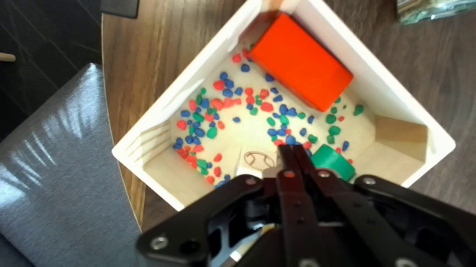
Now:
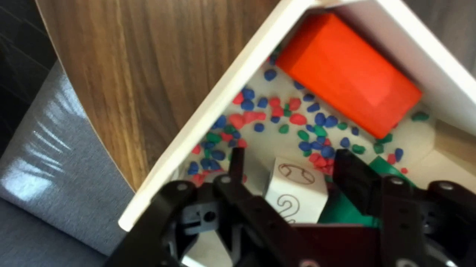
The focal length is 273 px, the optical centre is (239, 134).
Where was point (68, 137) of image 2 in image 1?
[57, 152]
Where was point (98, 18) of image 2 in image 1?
[142, 63]
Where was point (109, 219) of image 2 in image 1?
[71, 245]
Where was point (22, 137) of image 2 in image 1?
[12, 144]
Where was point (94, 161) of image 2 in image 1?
[75, 181]
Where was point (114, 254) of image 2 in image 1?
on the gripper
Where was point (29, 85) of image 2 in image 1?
[33, 96]
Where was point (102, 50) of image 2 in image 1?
[138, 84]
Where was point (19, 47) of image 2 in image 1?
[35, 62]
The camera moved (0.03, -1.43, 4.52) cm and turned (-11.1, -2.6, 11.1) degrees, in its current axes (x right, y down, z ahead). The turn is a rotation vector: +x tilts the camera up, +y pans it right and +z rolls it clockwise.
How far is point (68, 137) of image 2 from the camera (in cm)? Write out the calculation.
Same point in image 1: (57, 152)
Lens distortion: small
Corrected for the turn = (57, 152) rotated by (11.1, 2.6, -11.1) degrees = (77, 132)
Parallax in x = 77 − 68 = 9 px, too small to triangulate
Depth ≈ 84.7 cm
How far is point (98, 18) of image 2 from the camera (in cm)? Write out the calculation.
Same point in image 1: (142, 63)
Lens distortion: small
Corrected for the turn = (142, 63) rotated by (11.1, 2.6, -11.1) degrees = (132, 25)
Parallax in x = 132 − 98 = 34 px
Pixels from centre = 132 − 239 = -107 px
Depth = (focal length × move right − pixels from centre × move ahead) / parallax = (273 × 0.03 − (-107) × 4.52) / 34 = (8.19 − (-483.64)) / 34 = 491.83 / 34 = 14.5 cm
